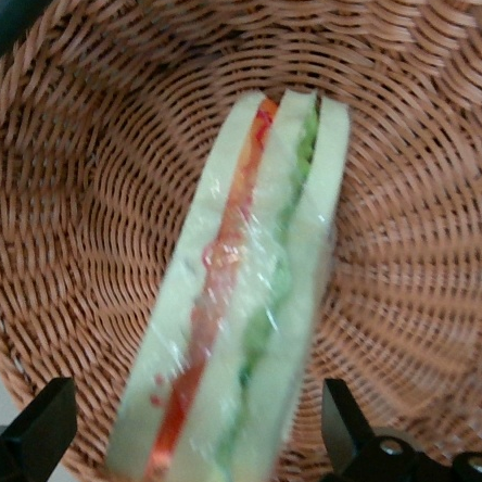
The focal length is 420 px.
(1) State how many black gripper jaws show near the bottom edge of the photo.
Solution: two
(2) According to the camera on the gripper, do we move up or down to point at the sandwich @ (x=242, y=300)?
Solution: up
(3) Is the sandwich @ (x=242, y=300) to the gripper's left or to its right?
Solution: right
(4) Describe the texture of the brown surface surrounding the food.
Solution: woven wicker
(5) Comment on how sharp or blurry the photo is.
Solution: The photo is somewhat blurry, with soft detail on the food.
